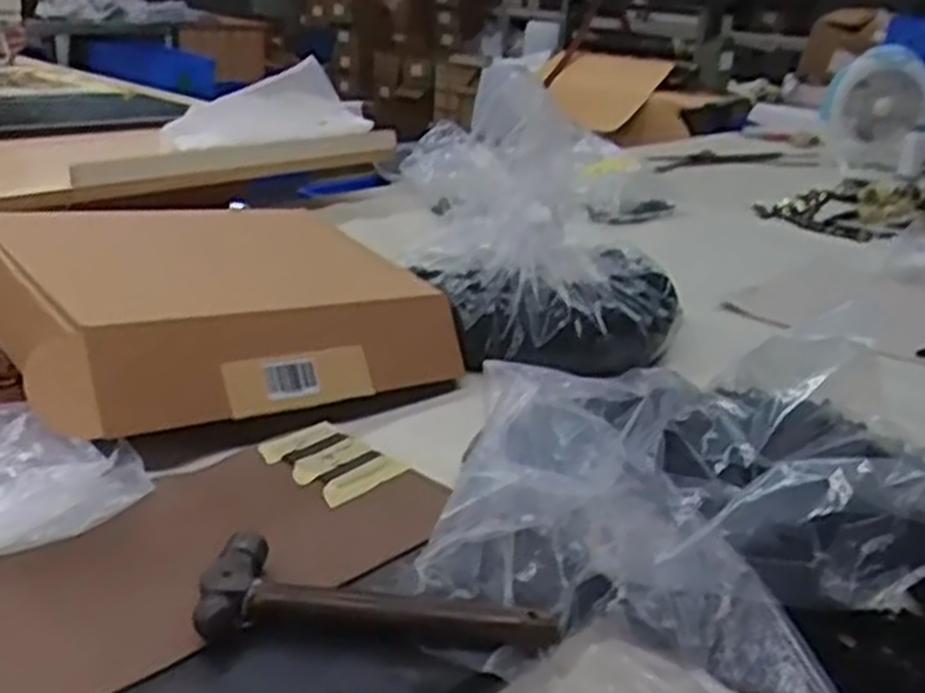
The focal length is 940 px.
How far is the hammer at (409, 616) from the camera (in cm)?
53.6
